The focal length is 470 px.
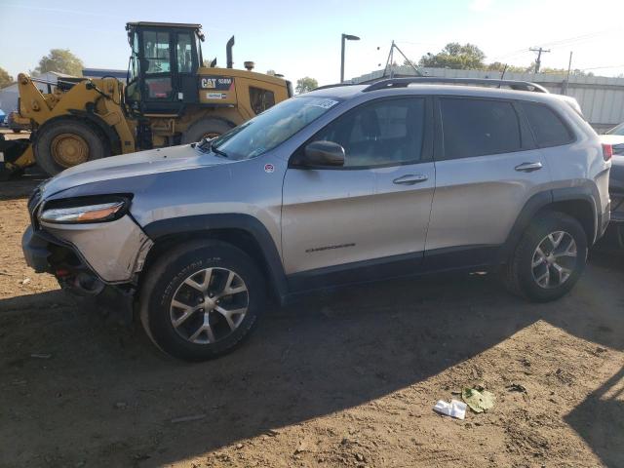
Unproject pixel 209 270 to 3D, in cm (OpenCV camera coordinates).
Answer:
(-68, 24, 311)

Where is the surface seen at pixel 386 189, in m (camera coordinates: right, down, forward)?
(0.56, -0.33, 3.49)

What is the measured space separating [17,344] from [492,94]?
4.29 meters

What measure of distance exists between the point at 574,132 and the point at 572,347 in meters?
1.96

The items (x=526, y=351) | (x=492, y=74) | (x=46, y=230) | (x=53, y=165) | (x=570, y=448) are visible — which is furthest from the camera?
(x=492, y=74)

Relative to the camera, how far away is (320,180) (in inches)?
130

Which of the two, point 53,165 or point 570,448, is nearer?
point 570,448

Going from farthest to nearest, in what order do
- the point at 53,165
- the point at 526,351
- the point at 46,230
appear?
1. the point at 53,165
2. the point at 526,351
3. the point at 46,230

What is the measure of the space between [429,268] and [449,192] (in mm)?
647

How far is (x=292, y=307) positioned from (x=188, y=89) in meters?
7.09

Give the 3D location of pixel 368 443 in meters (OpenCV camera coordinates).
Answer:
(0.31, 1.14, 2.55)

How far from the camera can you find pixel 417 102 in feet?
12.3

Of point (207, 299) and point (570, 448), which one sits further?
point (207, 299)

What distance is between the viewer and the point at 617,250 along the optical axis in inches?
223

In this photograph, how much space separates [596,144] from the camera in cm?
436

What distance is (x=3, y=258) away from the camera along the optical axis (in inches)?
201

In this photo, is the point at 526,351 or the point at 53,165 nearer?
the point at 526,351

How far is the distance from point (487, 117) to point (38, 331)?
4.02 metres

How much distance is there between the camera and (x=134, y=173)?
3115 mm

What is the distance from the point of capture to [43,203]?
9.87ft

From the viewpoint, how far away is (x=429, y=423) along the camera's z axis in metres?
2.73

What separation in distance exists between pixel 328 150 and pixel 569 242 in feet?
8.67

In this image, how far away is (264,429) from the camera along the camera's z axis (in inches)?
104
